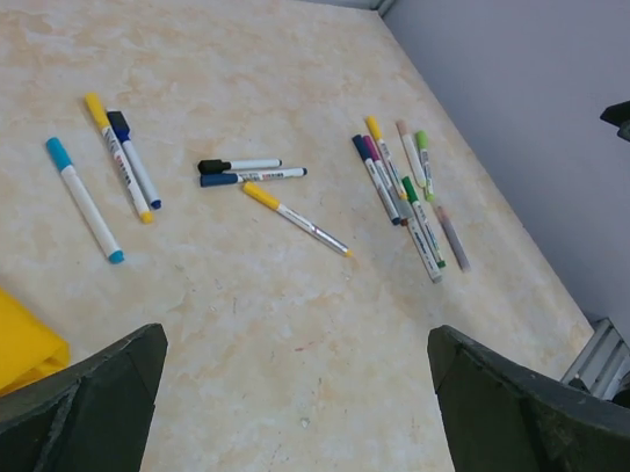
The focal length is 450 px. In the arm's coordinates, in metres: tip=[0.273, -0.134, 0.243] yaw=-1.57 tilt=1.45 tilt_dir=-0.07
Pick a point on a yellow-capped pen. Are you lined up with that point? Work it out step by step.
Yellow-capped pen: at (92, 99)
Spot straight below the gripper: (149, 458)
Gap right in the image ≈ -0.113 m
Gap up in the image ≈ 0.301 m
Image right, in the arm's axes = (cos(yaw), sin(yaw)) = (cos(-1.57), sin(-1.57)) = (0.001, -1.000)
Image up, in the arm's axes = (-sin(yaw), cos(yaw)) = (1.000, 0.001)
Move = gap right * image right + gap up * image up = -0.113 * (0.001, -1.000) + 0.301 * (1.000, 0.001) = (0.301, 0.113) m
Goal = tip + move = (0.273, -0.134) + (0.301, 0.113) = (0.574, -0.021) m
Distance to move = sqrt(0.301^2 + 0.113^2) = 0.322 m
Lined up (within 0.02 m)? 0.322 >= 0.02, so no
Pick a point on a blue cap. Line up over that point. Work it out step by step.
Blue cap: at (58, 153)
Spot straight below the gripper: (149, 458)
Gap right in the image ≈ -0.122 m
Gap up in the image ≈ 0.227 m
Image right, in the arm's axes = (cos(yaw), sin(yaw)) = (cos(-1.57), sin(-1.57)) = (0.001, -1.000)
Image up, in the arm's axes = (-sin(yaw), cos(yaw)) = (1.000, 0.001)
Move = gap right * image right + gap up * image up = -0.122 * (0.001, -1.000) + 0.227 * (1.000, 0.001) = (0.227, 0.122) m
Goal = tip + move = (0.273, -0.134) + (0.227, 0.122) = (0.500, -0.012) m
Distance to move = sqrt(0.227^2 + 0.122^2) = 0.258 m
Lined up before the move (within 0.02 m)? 0.258 >= 0.02, so no
